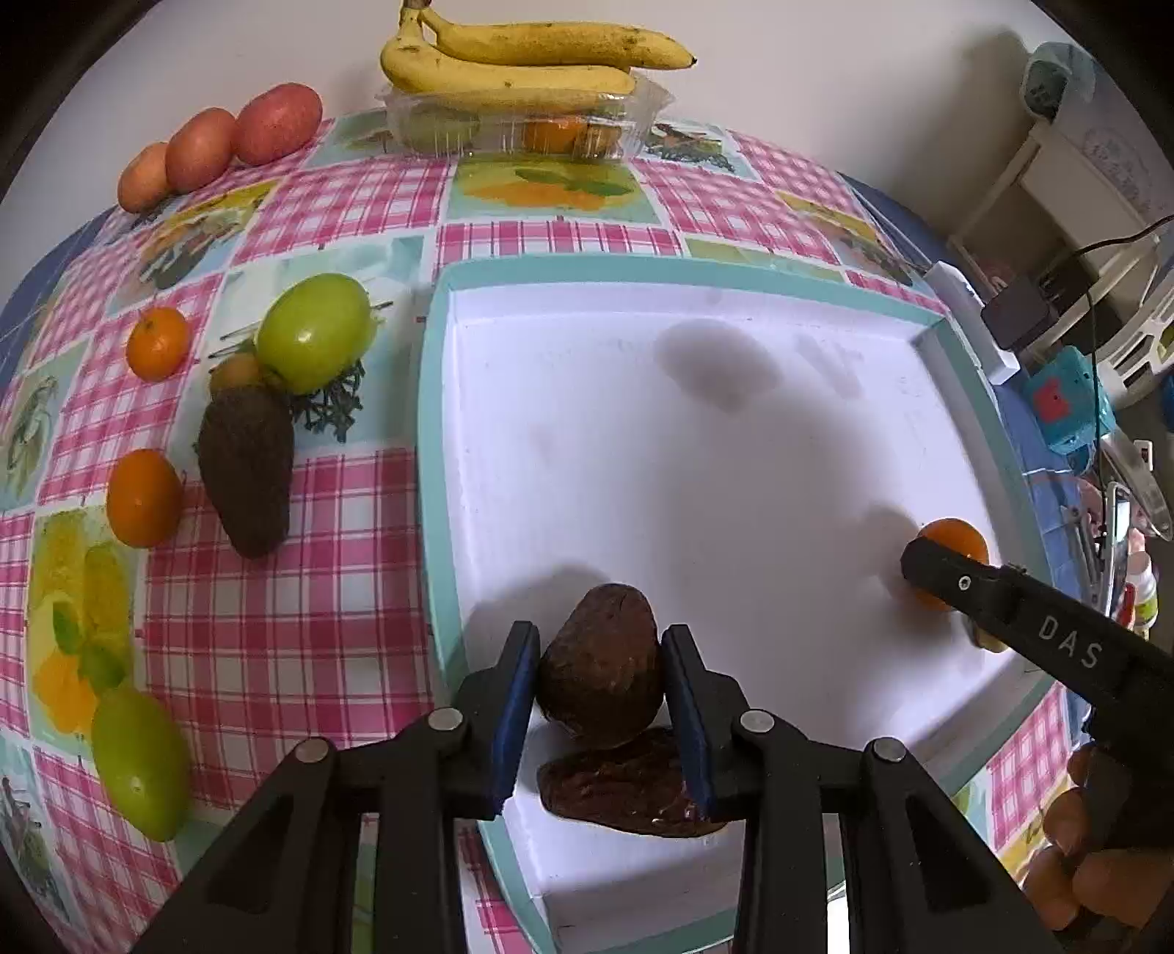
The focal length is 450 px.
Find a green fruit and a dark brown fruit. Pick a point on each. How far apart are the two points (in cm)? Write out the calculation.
Green fruit: at (320, 326), depth ≈ 12.1 cm
Dark brown fruit: at (601, 684), depth ≈ 9.6 cm
Offset across the image ≈ 13.8 cm
Depth offset = 12.1 - 9.6 = 2.5 cm
Distance = √(offset across the image² + depth offset²) = √(13.8² + 2.5²) = 14.0 cm
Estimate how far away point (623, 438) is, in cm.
15.6
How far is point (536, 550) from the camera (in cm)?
13.7
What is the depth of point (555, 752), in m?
0.117
